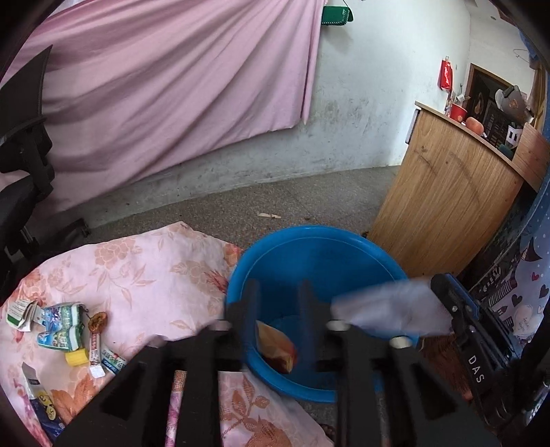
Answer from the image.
<question>Which one is more in the foreground, the spot at [249, 398] or the spot at [211, 152]? Reply in plain English.</question>
<answer>It looks like the spot at [249, 398] is nearer.</answer>
<question>In the actual world, the spot at [373, 74] is how far from the spot at [266, 89]? Reply in plain English.</question>
<answer>Approximately 0.870 m.</answer>
<question>Can you estimate how far the spot at [249, 398] is from the spot at [372, 154]? Reply in plain English.</question>
<answer>Somewhere around 1.880 m.</answer>
<question>Looking at this photo, would you say the spot at [372, 154] is nearer to the camera than the spot at [373, 74]? (Y/N)</question>
<answer>N</answer>
<question>If I drew a straight line from the spot at [269, 65] to the spot at [211, 152], how long would it be? Reply in plain English.</question>
<answer>The distance is about 0.513 m.</answer>
<question>Depth of the spot at [266, 89] from the viewer? Reply in plain English.</question>
<answer>Roughly 0.801 m.</answer>
<question>Please compare the spot at [269, 65] and the spot at [399, 187] and say which is nearer to the camera. Reply in plain English.</question>
<answer>Going with the spot at [399, 187].</answer>
